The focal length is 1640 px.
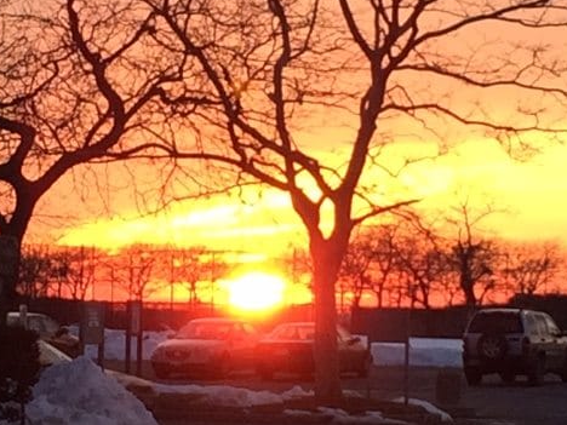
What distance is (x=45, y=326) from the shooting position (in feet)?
136

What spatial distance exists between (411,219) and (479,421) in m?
3.50

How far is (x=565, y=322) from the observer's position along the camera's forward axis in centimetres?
7704

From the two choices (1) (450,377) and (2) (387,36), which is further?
(1) (450,377)

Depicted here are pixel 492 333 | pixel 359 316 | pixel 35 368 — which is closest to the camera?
pixel 35 368

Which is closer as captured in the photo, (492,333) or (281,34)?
(281,34)

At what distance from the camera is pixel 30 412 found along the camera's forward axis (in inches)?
757

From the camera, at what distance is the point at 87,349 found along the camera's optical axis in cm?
5141

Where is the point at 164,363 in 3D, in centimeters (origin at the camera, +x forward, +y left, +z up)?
(4111, 298, -379)

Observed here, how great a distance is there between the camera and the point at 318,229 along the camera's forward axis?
1008 inches

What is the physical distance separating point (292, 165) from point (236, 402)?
13.0 feet

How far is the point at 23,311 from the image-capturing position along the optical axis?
30.4 meters

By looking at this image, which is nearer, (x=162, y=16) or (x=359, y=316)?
(x=162, y=16)

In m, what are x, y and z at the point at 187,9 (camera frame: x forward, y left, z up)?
(24.82, 1.46, 3.08)

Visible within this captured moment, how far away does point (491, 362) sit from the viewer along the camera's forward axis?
4013cm

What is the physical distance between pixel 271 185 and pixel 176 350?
16301mm

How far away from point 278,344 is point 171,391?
14651 millimetres

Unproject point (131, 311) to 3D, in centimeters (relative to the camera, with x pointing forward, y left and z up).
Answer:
(3327, 308, -201)

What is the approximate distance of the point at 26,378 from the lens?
1865 centimetres

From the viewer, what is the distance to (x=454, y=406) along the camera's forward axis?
2984cm

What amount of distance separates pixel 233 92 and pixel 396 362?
35.2 m

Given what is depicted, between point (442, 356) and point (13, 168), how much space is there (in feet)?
119

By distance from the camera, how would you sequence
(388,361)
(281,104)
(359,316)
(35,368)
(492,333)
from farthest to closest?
(388,361) → (492,333) → (359,316) → (281,104) → (35,368)
